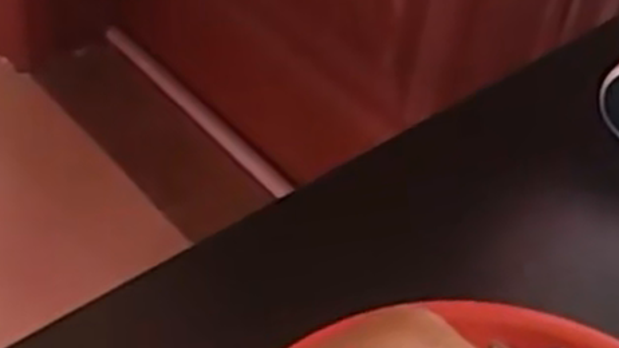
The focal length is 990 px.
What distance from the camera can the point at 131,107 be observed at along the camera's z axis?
162.9 cm

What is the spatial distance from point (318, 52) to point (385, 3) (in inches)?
6.94

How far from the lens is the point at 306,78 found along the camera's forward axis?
133.3 cm

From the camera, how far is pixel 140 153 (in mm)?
1628

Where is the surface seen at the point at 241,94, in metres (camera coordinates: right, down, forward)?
(-0.101, -0.119, 1.469)

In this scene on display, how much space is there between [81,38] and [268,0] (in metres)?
0.455

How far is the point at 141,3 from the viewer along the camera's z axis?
157.9cm

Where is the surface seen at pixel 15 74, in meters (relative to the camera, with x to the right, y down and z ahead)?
(-0.483, -0.164, 1.605)

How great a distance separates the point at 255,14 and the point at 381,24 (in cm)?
27.2

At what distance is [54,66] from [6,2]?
15.3 centimetres

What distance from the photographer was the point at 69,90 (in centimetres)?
166.6

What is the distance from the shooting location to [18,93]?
63.54 inches

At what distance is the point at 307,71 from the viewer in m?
1.324

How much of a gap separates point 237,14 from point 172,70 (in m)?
0.217

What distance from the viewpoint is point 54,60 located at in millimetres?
1677

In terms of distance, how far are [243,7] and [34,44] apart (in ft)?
1.570

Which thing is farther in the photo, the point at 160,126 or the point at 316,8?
the point at 160,126

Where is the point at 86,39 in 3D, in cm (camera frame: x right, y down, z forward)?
(-37.3, -22.5, 163.4)

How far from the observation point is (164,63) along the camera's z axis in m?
1.584
